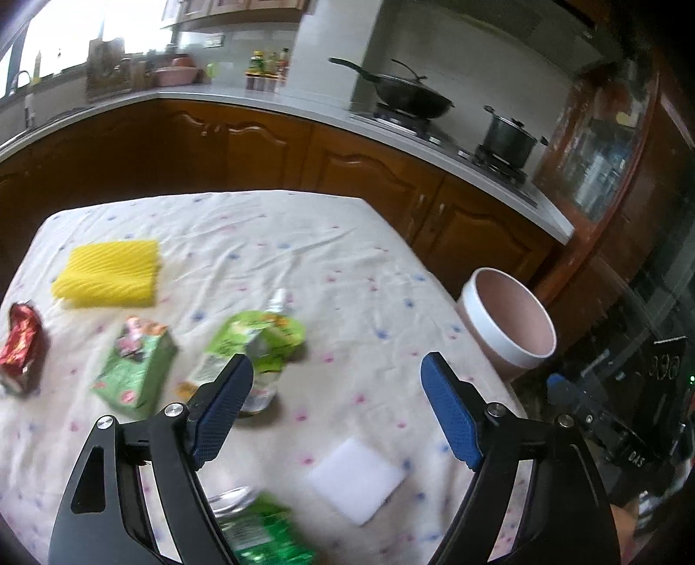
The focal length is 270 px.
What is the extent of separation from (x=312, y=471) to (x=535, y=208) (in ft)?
3.070

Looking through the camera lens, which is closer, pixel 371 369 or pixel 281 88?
pixel 371 369

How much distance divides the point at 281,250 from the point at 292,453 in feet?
0.835

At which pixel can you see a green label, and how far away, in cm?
[256, 343], 21.7 cm

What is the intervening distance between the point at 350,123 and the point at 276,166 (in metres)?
0.328

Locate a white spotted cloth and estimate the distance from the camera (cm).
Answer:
(339,270), 35.9 cm

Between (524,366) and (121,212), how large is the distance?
0.684 m

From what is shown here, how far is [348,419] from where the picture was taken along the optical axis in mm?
218

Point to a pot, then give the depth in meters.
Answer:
(508, 135), 0.717 meters

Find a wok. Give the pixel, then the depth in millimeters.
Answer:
(408, 96), 775 millimeters

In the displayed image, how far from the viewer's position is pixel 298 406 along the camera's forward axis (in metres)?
0.216

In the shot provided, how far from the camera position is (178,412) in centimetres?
6.8

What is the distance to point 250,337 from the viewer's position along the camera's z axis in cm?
23.7

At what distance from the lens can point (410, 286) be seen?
0.372m

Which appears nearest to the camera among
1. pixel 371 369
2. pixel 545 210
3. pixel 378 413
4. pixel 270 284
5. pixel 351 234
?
pixel 378 413

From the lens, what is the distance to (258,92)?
949mm

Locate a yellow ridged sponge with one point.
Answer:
(109, 274)

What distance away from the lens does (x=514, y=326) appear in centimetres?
46.3

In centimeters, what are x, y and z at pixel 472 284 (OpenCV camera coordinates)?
(21.6, -0.3, 38.4)

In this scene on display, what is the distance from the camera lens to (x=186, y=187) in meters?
1.112

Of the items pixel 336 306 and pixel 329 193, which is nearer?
pixel 336 306

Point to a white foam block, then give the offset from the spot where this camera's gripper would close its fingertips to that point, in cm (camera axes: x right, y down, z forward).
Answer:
[361,483], offset (2.0, 11.2, 3.0)

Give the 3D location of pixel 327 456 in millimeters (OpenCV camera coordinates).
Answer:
(-6, 139, 188)
